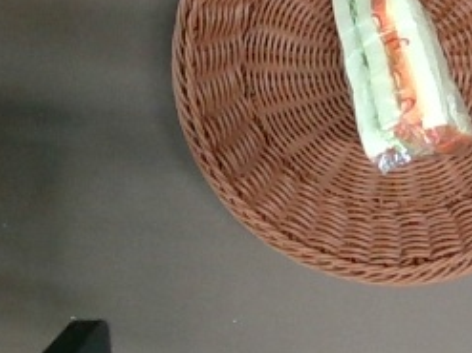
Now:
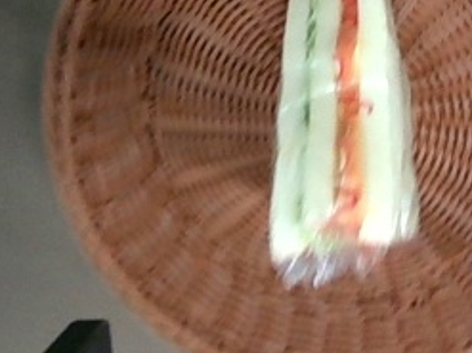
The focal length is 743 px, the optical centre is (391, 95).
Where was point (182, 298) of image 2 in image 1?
[316, 233]
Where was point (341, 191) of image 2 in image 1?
[402, 100]
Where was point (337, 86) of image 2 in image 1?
[380, 34]
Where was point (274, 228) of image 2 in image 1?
[364, 142]
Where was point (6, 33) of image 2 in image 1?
[135, 79]
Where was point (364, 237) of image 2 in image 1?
[426, 126]
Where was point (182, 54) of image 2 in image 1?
[265, 55]
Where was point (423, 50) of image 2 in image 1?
out of view
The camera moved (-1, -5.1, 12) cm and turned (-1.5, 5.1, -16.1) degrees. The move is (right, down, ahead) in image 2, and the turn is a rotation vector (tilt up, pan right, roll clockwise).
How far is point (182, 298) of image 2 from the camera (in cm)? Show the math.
In image 1: (316, 233)
Lens distortion: small
Corrected for the turn = (316, 233) rotated by (1.5, -5.1, 16.1) degrees = (216, 179)
Disparity in y = 179 − 298 = -119 px
Pixels from centre = 179 − 95 = 84 px
Depth = (focal length × move down − pixels from centre × move ahead) ÷ disparity = (743 × (-5.1) − 84 × 12) ÷ (-119) = (-3789.3 − 1008) ÷ (-119) = -4797.3 ÷ (-119) = 40.3 cm
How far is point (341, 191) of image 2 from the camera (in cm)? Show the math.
In image 1: (402, 100)
Lens distortion: small
Corrected for the turn = (402, 100) rotated by (1.5, -5.1, 16.1) degrees = (338, 74)
Disparity in y = 74 − 191 = -117 px
Pixels from centre = 74 − 95 = -21 px
Depth = (focal length × move down − pixels from centre × move ahead) ÷ disparity = (743 × (-5.1) − (-21) × 12) ÷ (-117) = (-3789.3 − (-252)) ÷ (-117) = -3537.3 ÷ (-117) = 30.2 cm
